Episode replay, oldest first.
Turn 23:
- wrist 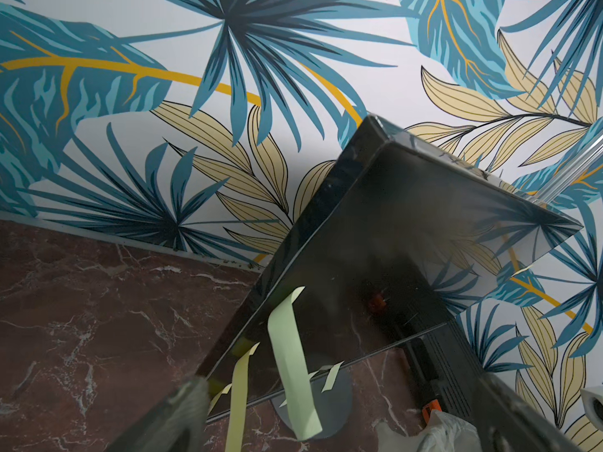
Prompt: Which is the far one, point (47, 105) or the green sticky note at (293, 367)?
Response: Point (47, 105)

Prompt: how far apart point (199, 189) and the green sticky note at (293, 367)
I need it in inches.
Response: 21.4 in

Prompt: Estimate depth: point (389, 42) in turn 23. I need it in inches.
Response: 19.3 in

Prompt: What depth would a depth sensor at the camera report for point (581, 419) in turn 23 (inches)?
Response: 22.5 in

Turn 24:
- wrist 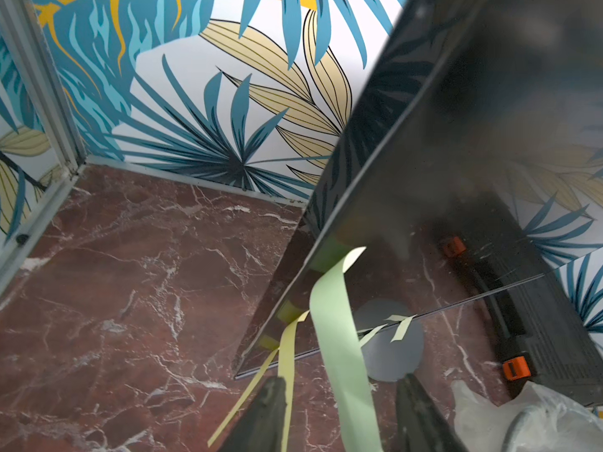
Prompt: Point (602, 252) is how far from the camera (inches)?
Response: 24.7 in

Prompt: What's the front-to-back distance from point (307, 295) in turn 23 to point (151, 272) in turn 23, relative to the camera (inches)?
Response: 17.8 in

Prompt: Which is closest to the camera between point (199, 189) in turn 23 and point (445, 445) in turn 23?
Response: Point (445, 445) in turn 23

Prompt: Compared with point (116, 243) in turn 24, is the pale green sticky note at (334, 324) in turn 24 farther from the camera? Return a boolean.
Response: False

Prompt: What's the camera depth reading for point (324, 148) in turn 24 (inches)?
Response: 23.9 in

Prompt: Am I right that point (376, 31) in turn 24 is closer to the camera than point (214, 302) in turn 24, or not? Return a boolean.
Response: True

